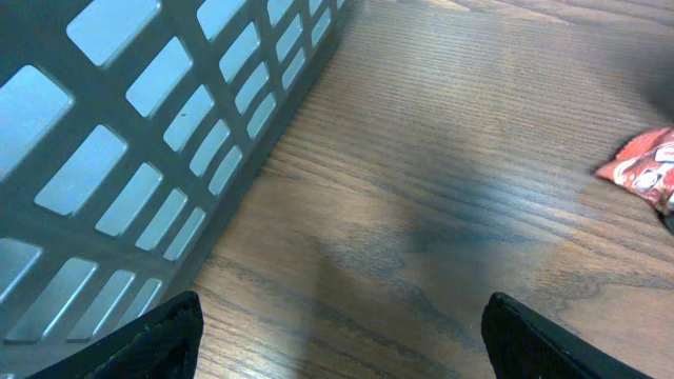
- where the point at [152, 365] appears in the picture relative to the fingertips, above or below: below
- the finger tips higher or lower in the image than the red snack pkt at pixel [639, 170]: lower
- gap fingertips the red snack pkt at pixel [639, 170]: 0.21 m
